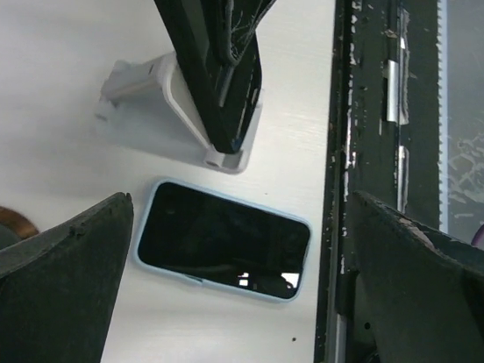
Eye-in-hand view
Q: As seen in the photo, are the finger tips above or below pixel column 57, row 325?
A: Above
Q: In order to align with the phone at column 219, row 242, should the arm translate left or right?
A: left
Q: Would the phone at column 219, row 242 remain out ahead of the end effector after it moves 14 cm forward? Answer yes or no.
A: No
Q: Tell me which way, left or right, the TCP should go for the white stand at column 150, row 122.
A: left
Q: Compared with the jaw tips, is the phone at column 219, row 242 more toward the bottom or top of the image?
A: Bottom
